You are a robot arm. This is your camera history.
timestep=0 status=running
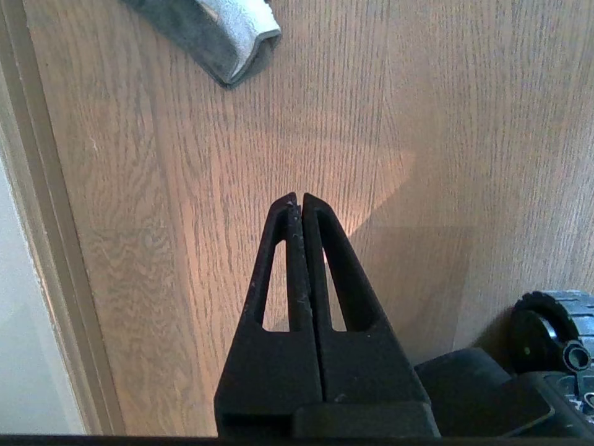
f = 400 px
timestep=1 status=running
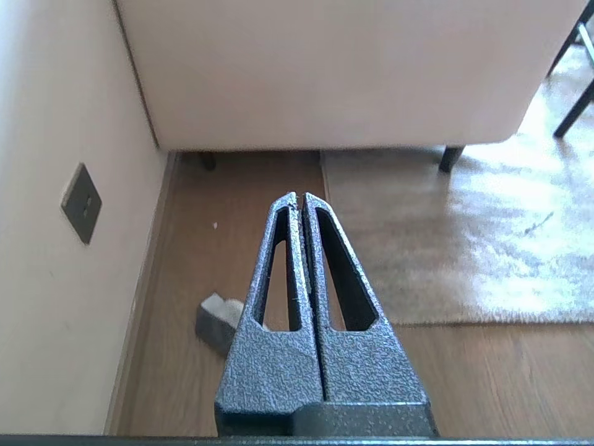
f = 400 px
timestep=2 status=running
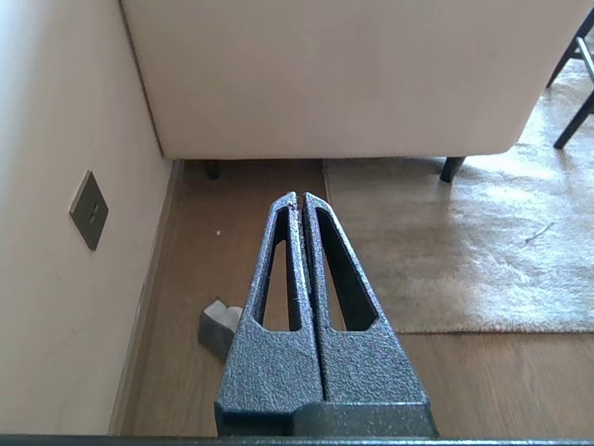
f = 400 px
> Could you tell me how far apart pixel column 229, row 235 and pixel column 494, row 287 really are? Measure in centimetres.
61.8 centimetres
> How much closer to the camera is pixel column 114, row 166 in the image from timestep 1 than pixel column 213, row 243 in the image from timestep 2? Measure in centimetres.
31.0 centimetres
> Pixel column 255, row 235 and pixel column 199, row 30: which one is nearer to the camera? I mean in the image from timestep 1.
Pixel column 199, row 30
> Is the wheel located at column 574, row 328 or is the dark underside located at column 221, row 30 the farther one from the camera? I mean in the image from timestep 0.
The wheel
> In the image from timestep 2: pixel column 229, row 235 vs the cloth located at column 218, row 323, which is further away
Pixel column 229, row 235
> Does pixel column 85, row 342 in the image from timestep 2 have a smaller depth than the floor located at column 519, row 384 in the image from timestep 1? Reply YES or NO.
YES
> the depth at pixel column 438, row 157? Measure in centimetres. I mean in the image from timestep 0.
48.0 centimetres
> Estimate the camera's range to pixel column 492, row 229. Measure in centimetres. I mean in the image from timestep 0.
52.0 centimetres
